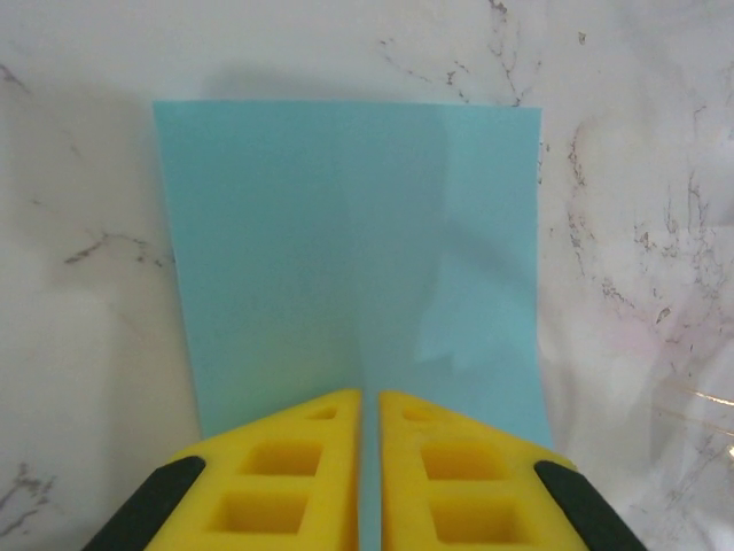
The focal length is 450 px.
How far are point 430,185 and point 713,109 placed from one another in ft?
0.611

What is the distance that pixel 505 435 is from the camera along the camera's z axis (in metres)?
0.071

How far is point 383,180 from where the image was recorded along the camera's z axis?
91mm

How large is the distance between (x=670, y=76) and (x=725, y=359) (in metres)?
0.187

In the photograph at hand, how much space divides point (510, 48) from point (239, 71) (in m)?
0.073

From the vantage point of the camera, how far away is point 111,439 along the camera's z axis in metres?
0.067

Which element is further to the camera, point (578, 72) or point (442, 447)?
point (578, 72)

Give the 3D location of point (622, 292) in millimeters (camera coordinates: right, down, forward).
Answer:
(96, 7, 167)

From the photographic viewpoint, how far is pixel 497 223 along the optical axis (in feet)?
0.379

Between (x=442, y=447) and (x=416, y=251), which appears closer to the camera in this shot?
(x=442, y=447)

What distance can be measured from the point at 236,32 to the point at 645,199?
0.162 m

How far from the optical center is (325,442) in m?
0.068

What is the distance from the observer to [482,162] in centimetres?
10.9

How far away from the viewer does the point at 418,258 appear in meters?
0.100

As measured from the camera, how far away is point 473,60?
0.339 ft

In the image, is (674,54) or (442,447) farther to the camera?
(674,54)

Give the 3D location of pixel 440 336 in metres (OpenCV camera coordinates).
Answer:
(0.018, 0.015, 0.108)
